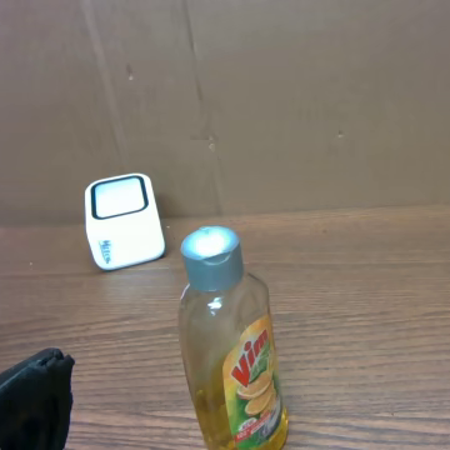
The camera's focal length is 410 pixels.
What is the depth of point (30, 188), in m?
0.681
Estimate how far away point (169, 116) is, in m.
0.601
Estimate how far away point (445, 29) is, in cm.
51.4
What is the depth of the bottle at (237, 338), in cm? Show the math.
Real size ~ 5.1 cm
Edges: (182, 347), (272, 333)
Apparent size = sqrt((272 - 182)**2 + (347 - 333)**2) = 91 px
Distance = focal length * real size / apparent size = 410 * 5.1 / 91 = 23.0 cm
